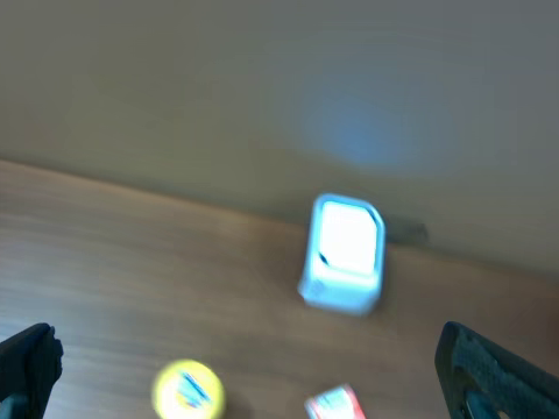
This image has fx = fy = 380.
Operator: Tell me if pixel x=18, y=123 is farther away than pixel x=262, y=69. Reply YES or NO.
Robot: YES
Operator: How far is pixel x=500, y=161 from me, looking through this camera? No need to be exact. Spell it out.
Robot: forty-eight centimetres
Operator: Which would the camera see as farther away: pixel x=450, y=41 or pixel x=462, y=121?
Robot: pixel x=462, y=121
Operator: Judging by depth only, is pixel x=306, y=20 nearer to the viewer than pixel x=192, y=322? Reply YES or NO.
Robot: YES
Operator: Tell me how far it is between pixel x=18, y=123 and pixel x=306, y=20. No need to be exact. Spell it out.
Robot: forty-three centimetres
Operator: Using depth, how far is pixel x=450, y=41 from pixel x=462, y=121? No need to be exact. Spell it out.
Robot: ten centimetres
